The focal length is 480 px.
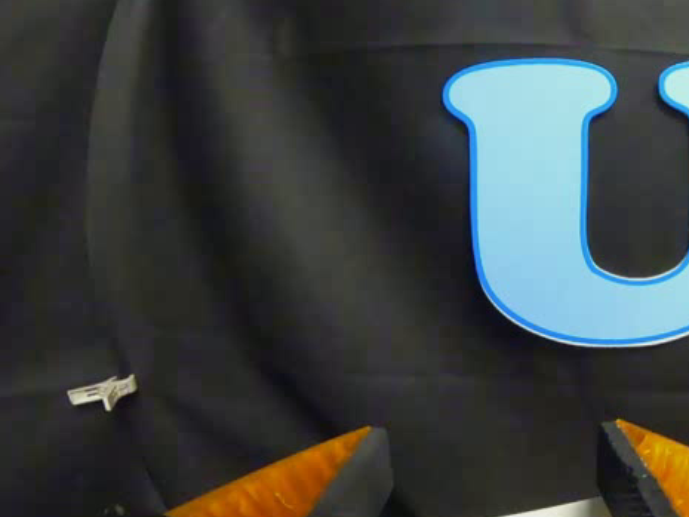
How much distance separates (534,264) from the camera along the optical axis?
1.309ft

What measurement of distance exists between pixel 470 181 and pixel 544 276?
12.0 cm

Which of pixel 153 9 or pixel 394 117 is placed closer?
pixel 394 117

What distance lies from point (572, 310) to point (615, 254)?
71 mm

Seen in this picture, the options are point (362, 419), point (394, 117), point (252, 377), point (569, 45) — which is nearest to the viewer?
point (569, 45)

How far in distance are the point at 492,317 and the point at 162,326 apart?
17.60 inches

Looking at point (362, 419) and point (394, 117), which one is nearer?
point (394, 117)

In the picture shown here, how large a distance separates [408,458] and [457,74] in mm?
475

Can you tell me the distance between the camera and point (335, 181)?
48.1 centimetres

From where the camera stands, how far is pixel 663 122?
0.32 metres

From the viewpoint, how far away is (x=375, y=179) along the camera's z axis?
461 mm

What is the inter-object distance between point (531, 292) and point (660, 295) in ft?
0.39

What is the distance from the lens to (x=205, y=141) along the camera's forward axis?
54.9 cm

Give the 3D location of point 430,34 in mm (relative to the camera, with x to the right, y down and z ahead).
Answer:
(70, -244, 406)

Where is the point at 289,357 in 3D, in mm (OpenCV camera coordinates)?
(-69, 131, 550)

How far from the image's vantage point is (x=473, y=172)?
41.0 centimetres

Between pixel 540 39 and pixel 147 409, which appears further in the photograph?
pixel 147 409

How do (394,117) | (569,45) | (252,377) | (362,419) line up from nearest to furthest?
(569,45) < (394,117) < (362,419) < (252,377)

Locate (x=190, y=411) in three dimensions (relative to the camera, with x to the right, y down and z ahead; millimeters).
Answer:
(-240, 249, 645)

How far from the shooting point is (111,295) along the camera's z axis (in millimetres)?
628

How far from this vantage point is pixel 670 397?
35.8 centimetres

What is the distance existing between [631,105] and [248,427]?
2.073 feet

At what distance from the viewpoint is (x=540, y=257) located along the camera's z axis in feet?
1.30
